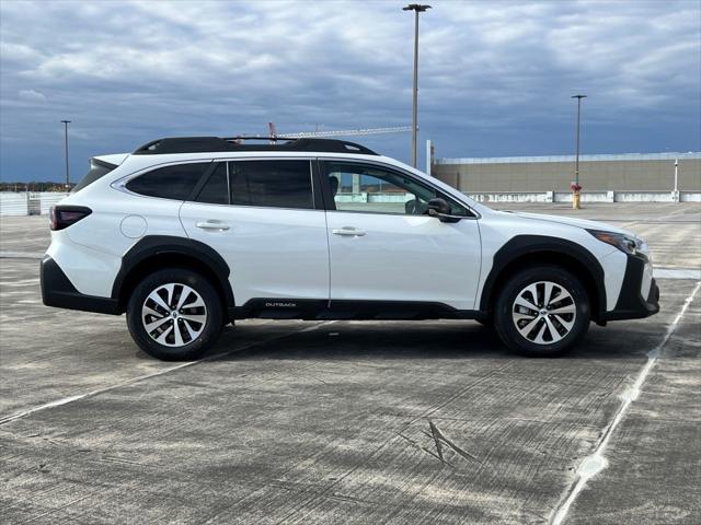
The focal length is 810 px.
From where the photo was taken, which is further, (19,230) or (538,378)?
(19,230)

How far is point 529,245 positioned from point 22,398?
167 inches

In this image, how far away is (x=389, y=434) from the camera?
4941 mm

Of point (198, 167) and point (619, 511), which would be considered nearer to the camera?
point (619, 511)

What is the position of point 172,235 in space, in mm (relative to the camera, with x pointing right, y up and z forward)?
(-1525, 230, 6961)

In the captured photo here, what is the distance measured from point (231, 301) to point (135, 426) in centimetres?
207

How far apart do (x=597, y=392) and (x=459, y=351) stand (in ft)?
5.81

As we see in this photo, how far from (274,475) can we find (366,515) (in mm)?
697

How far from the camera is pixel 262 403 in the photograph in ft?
18.6

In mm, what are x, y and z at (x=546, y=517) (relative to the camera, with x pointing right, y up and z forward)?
(894, -1170, 3715)

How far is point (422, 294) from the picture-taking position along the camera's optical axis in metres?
7.02

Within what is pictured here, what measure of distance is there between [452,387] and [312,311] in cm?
152

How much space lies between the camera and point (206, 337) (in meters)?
7.02

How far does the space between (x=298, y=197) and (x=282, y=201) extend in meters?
0.15

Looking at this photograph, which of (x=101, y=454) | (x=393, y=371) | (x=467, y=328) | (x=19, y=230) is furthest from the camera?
(x=19, y=230)

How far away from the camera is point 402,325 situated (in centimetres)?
921

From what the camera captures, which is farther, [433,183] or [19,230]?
[19,230]

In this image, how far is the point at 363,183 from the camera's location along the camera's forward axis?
743 centimetres

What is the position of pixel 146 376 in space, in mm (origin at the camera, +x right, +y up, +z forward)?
(-1643, -920, 6531)

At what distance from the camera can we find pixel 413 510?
3795 millimetres

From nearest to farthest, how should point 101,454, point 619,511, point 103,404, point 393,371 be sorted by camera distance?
point 619,511 < point 101,454 < point 103,404 < point 393,371

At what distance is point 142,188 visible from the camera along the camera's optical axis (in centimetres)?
715

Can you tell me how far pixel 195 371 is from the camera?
22.0 ft
